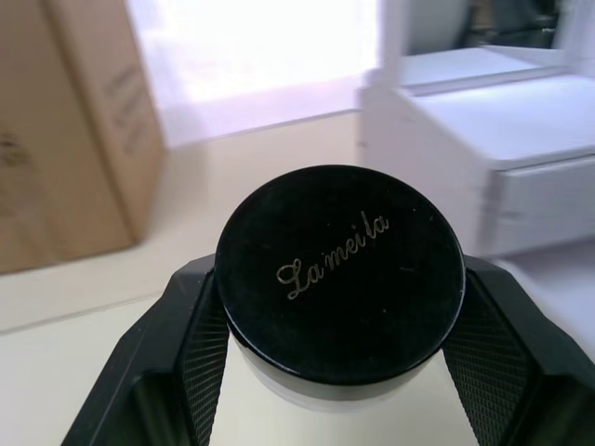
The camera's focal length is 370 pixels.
<question>How wide is the round black glossy compact at pixel (x=339, y=268), for grasping purposes, in centimeters?</question>
<answer>around 4.7cm</answer>
